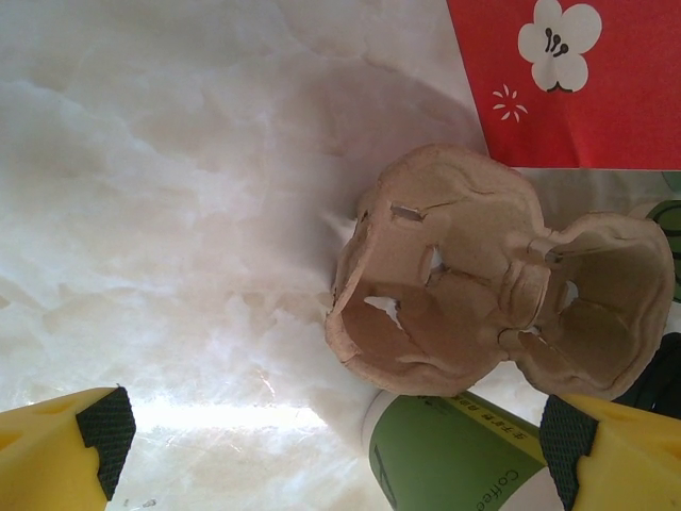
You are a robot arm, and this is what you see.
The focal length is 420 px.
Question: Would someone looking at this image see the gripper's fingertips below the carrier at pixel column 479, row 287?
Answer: yes

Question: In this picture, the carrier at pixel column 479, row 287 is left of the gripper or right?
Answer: right

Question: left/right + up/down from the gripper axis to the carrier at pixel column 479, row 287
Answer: right: 0.072 meters; down: 0.034 meters

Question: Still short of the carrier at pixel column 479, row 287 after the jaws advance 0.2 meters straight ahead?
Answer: no

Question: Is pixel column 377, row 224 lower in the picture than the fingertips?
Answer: no

